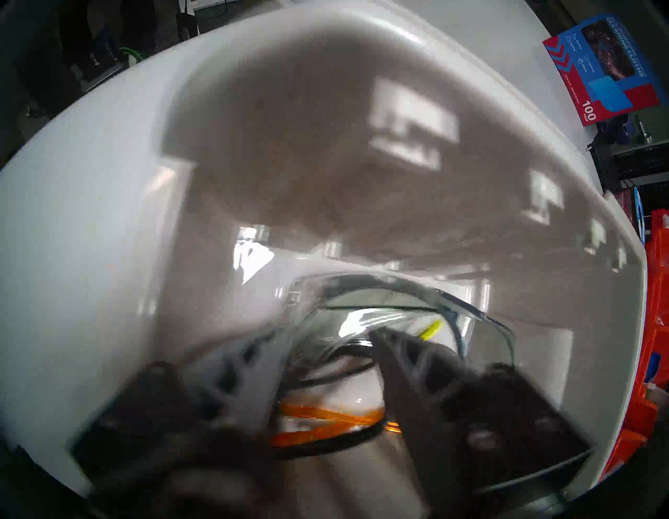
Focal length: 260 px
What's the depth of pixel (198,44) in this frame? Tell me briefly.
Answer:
138 millimetres or so.
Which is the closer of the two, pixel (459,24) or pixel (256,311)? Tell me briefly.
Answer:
Pixel (256,311) is in front.
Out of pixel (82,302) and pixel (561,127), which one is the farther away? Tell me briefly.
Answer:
Pixel (561,127) sits farther back.
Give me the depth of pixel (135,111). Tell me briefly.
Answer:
Close to 124 millimetres.
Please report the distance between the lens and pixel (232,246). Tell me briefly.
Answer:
Roughly 141 millimetres.
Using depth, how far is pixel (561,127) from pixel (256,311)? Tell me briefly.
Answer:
They're about 486 millimetres apart.
